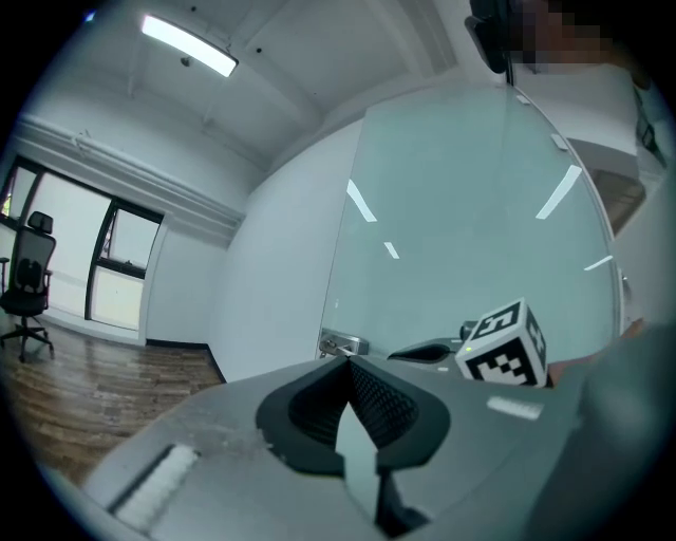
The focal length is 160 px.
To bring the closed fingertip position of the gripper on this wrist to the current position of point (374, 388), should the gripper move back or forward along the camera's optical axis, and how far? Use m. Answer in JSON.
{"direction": "back", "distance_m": 0.031}

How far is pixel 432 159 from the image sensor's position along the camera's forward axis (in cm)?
46.5

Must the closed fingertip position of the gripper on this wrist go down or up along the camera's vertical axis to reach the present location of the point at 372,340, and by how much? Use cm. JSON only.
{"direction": "down", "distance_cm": 15.6}

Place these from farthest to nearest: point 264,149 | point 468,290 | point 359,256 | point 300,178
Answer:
point 264,149
point 300,178
point 359,256
point 468,290

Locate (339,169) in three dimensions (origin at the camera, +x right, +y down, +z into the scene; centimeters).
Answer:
(-0.5, -62.0, 86.1)

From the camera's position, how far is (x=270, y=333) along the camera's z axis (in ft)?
2.882

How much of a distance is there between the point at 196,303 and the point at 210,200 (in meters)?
1.419

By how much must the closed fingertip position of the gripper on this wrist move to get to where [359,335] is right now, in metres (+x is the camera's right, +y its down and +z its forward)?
(0.054, 0.151, 0.385)

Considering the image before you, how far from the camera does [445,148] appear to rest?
43.6 cm

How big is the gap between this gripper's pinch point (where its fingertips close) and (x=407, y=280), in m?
0.387

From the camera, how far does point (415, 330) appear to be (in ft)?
1.304

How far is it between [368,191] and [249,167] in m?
2.688

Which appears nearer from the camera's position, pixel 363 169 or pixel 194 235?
pixel 363 169

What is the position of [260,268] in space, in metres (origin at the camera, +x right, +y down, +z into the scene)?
(-0.617, -0.029, 1.154)

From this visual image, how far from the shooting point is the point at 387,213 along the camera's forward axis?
54.4 cm

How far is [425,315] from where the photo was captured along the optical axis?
0.393 meters

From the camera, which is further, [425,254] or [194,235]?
[194,235]

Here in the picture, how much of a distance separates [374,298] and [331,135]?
1.393 meters

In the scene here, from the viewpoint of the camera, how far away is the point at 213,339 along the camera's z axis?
1.642 meters

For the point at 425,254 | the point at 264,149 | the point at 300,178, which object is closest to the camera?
the point at 425,254

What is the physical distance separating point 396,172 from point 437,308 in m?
0.524

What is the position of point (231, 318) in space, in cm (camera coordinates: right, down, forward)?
(-104.2, 44.2, 133.1)

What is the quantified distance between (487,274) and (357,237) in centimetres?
44.0

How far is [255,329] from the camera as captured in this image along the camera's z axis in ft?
3.310

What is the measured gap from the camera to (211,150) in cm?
166.0

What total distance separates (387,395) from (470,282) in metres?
0.410

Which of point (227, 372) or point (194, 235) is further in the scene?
point (194, 235)
